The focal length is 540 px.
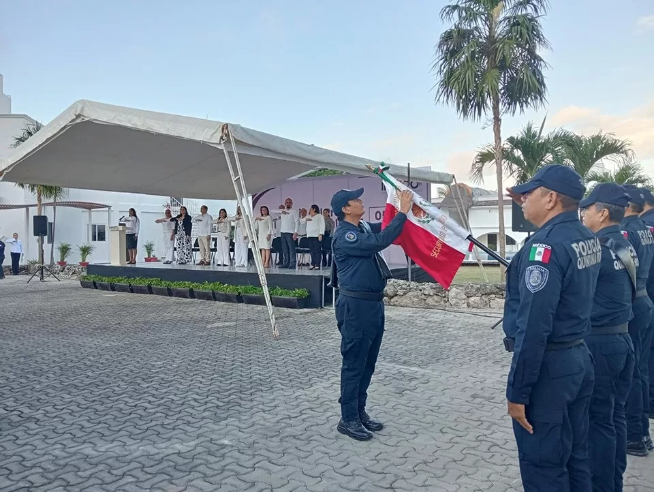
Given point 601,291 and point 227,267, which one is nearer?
point 601,291

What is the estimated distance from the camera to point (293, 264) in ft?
50.5

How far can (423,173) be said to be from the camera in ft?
44.2

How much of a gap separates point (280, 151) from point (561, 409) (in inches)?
319

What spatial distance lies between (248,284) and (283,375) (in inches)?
264

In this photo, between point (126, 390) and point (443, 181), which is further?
point (443, 181)

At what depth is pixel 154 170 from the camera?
1393 cm

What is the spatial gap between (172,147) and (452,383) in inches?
336

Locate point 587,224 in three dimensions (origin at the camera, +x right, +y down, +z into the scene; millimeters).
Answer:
(1829, -151, 3760)

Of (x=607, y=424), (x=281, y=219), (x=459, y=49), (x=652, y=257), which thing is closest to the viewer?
(x=607, y=424)

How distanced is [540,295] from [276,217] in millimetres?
15684

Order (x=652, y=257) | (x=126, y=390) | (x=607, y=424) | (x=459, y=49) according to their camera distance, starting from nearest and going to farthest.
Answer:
1. (x=607, y=424)
2. (x=652, y=257)
3. (x=126, y=390)
4. (x=459, y=49)

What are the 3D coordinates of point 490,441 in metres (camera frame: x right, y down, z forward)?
(1.27, 1.52, 4.15)

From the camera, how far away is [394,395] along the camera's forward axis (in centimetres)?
539

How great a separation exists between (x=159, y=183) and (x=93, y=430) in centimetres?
1210

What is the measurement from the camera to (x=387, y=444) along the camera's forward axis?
13.6ft

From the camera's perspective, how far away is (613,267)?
11.0ft

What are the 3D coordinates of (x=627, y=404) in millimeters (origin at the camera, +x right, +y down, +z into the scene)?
(2219, 1171, 3959)

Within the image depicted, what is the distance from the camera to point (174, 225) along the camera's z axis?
713 inches

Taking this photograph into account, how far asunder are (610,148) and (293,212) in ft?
27.9

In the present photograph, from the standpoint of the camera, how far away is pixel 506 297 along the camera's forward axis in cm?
275

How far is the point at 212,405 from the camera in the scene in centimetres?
514

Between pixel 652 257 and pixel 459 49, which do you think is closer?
pixel 652 257
